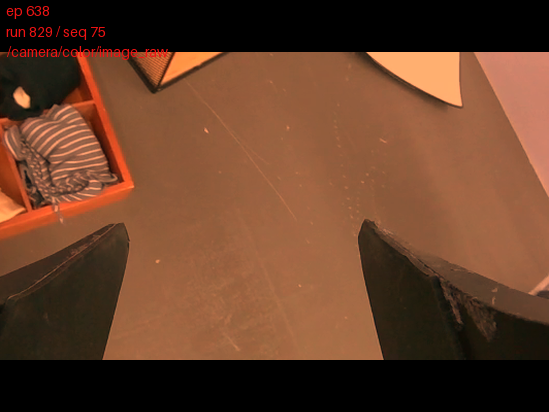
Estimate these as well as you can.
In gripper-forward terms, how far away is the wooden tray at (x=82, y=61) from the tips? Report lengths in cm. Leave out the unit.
25.0

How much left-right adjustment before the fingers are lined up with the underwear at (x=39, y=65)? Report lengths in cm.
left by 17.7

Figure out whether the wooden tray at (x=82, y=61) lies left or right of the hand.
left

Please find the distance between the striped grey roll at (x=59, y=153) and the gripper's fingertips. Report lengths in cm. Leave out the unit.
25.2

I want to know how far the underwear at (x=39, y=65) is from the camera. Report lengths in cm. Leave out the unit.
35.0

